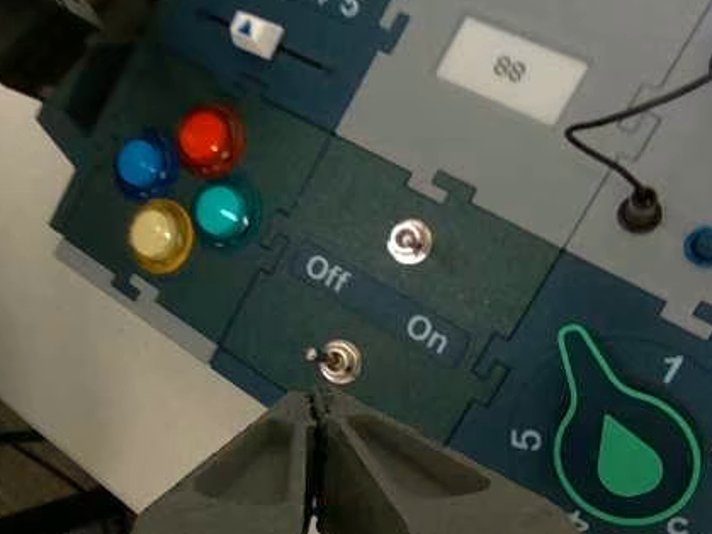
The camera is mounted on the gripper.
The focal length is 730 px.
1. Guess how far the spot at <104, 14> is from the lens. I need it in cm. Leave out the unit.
29.5
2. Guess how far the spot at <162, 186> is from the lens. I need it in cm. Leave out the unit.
30.9
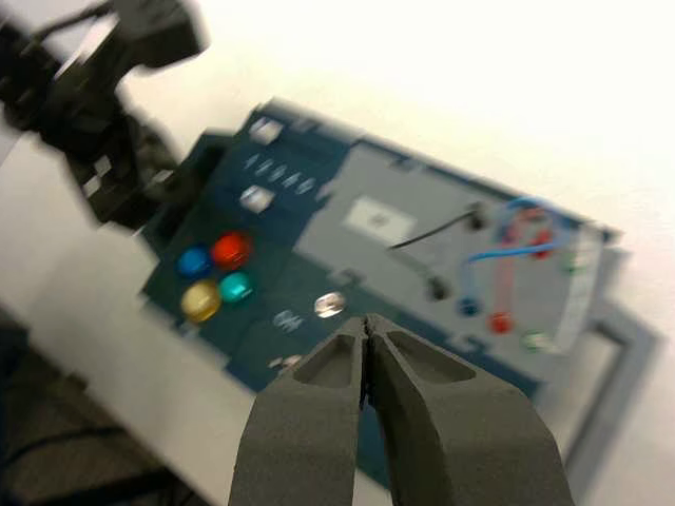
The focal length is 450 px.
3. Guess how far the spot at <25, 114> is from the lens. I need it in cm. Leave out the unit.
27.0
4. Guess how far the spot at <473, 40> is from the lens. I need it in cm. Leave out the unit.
44.4
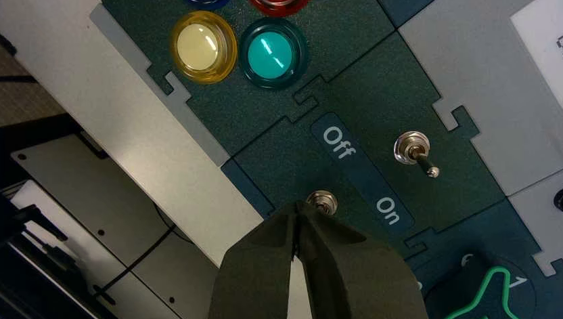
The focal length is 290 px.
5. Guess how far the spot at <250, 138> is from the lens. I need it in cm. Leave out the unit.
14.7
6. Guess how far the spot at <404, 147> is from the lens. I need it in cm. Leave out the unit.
13.6
